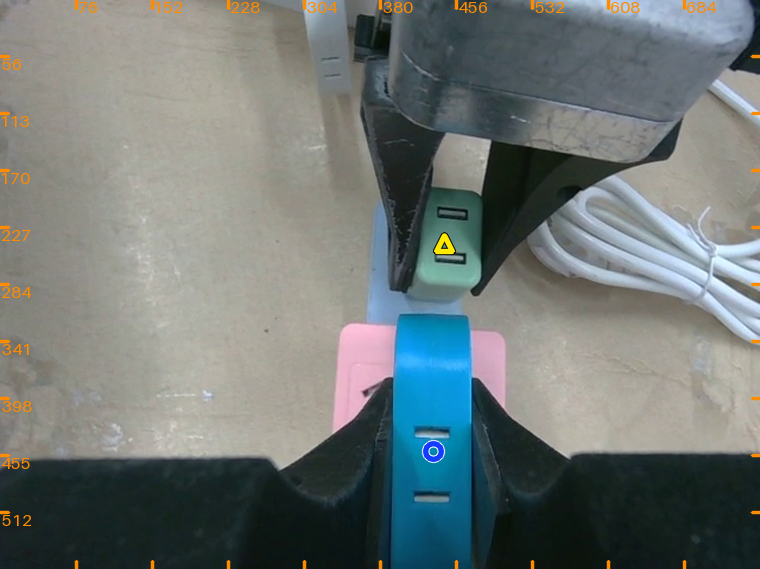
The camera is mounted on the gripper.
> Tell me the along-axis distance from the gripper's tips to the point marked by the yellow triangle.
7.0cm
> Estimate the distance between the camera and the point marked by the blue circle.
10.5cm
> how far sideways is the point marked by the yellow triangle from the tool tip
Right by 0.4cm
